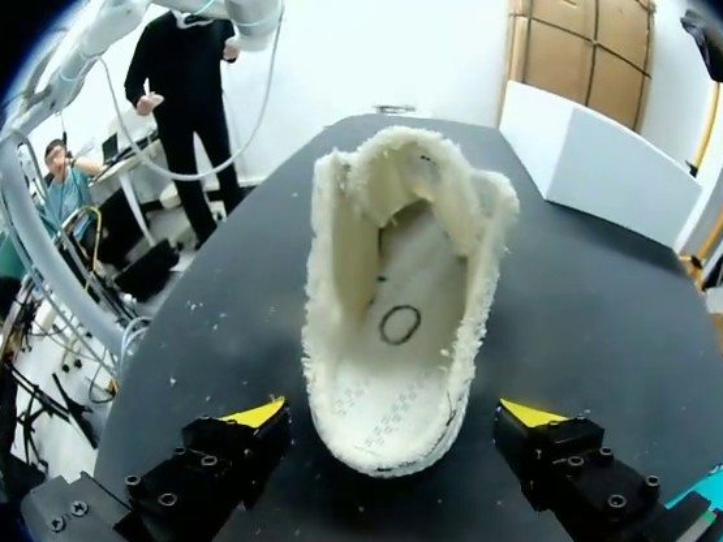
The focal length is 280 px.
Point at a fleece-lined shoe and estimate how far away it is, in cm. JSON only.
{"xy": [400, 285], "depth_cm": 18.9}
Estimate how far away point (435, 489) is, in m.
0.12
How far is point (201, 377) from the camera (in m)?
0.15
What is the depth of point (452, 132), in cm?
48.4
